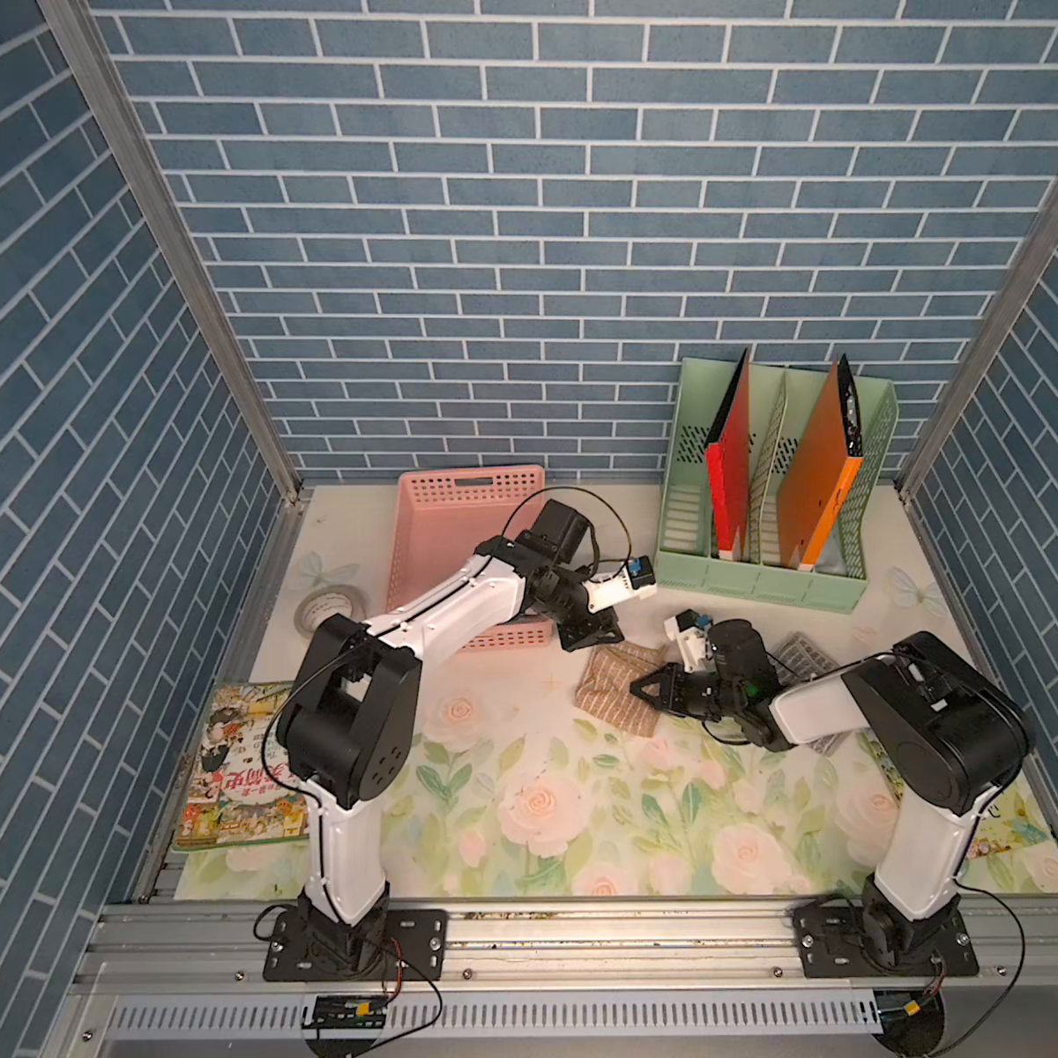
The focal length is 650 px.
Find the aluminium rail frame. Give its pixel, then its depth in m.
(154, 980), 0.733 m
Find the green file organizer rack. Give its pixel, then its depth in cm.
(781, 401), 105.1 cm
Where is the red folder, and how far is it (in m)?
(727, 444), 0.888 m
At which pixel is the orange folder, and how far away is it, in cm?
(816, 480), 88.1 cm
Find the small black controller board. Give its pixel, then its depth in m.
(327, 1009), 0.726 m
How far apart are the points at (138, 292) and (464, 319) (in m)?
0.427
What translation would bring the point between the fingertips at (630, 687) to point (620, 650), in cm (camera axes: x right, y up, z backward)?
-1.3, 4.9, -3.4
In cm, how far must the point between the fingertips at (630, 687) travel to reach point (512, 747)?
19.0
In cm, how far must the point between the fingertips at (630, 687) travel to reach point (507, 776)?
21.6
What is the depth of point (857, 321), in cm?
100.6
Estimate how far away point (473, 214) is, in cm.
88.4
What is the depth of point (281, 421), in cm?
116.1
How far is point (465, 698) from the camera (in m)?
0.954
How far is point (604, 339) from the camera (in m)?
1.029
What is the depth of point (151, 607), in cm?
85.9
